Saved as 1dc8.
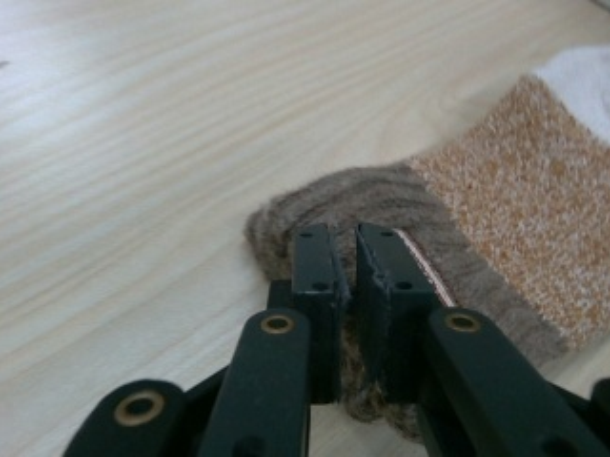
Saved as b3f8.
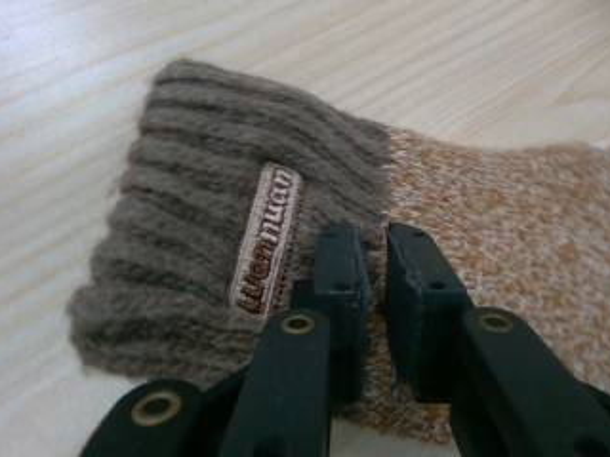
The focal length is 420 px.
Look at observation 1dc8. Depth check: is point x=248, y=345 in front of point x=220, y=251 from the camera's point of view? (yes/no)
yes
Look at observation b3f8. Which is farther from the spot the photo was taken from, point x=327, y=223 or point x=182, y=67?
point x=182, y=67
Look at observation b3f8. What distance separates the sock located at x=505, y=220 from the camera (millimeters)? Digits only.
132
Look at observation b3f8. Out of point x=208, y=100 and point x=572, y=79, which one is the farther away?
point x=572, y=79
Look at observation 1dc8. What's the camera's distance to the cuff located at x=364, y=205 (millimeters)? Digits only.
139
